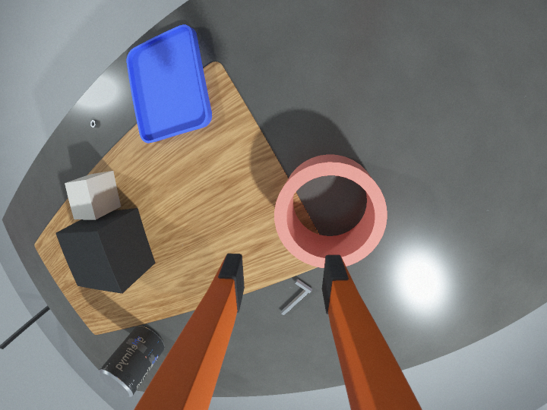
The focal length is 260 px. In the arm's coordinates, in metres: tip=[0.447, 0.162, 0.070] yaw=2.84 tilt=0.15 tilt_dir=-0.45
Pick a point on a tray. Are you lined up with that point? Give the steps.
Tray: at (169, 85)
Where the gripper would land: (306, 189)
Error right in the image ≈ -0.149 m
Error up in the image ≈ 0.114 m
Image right, in the arm's axes = (cos(yaw), sin(yaw)) = (cos(2.84), sin(2.84)) = (-0.955, 0.297)
Image up, in the arm's axes = (-sin(yaw), cos(yaw)) = (-0.297, -0.955)
Move = error right × image right + error up × image up = -0.149 × (-0.955, 0.297) + 0.114 × (-0.297, -0.955) = (0.108, -0.153) m
Target = tip + move = (0.447, 0.162) + (0.108, -0.153) = (0.555, 0.009) m
Distance to move = √(0.108² + (-0.153)²) = 0.187 m
Lined up (within 0.02 m)? 0.187 ≥ 0.02, so no
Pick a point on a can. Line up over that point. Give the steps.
Can: at (132, 361)
Where the gripper would land: (306, 189)
Error right in the image ≈ -0.244 m
Error up in the image ≈ -0.261 m
Image right, in the arm's axes = (cos(yaw), sin(yaw)) = (cos(2.84), sin(2.84)) = (-0.955, 0.297)
Image up, in the arm's axes = (-sin(yaw), cos(yaw)) = (-0.297, -0.955)
Move = error right × image right + error up × image up = -0.244 × (-0.955, 0.297) + (-0.261) × (-0.297, -0.955) = (0.311, 0.177) m
Target = tip + move = (0.447, 0.162) + (0.311, 0.177) = (0.758, 0.339) m
Distance to move = √(0.311² + 0.177²) = 0.358 m
Lined up before moving (within 0.02 m)? 0.358 ≥ 0.02, so no
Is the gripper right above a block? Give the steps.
Block: at (93, 195)
Where the gripper would land: (306, 189)
Error right in the image ≈ -0.248 m
Error up in the image ≈ -0.004 m
Image right, in the arm's axes = (cos(yaw), sin(yaw)) = (cos(2.84), sin(2.84)) = (-0.955, 0.297)
Image up, in the arm's axes = (-sin(yaw), cos(yaw)) = (-0.297, -0.955)
Move = error right × image right + error up × image up = -0.248 × (-0.955, 0.297) + (-0.004) × (-0.297, -0.955) = (0.238, -0.070) m
Target = tip + move = (0.447, 0.162) + (0.238, -0.070) = (0.685, 0.092) m
Distance to move = √(0.238² + (-0.070)²) = 0.248 m
Lined up (within 0.02 m)? 0.248 ≥ 0.02, so no
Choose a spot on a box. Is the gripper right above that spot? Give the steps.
Box: at (107, 250)
Where the gripper would land: (306, 189)
Error right in the image ≈ -0.210 m
Error up in the image ≈ -0.058 m
Image right, in the arm's axes = (cos(yaw), sin(yaw)) = (cos(2.84), sin(2.84)) = (-0.955, 0.297)
Image up, in the arm's axes = (-sin(yaw), cos(yaw)) = (-0.297, -0.955)
Move = error right × image right + error up × image up = -0.210 × (-0.955, 0.297) + (-0.058) × (-0.297, -0.955) = (0.218, -0.007) m
Target = tip + move = (0.447, 0.162) + (0.218, -0.007) = (0.665, 0.155) m
Distance to move = √(0.218² + (-0.007)²) = 0.218 m
Lined up (within 0.02 m)? 0.218 ≥ 0.02, so no
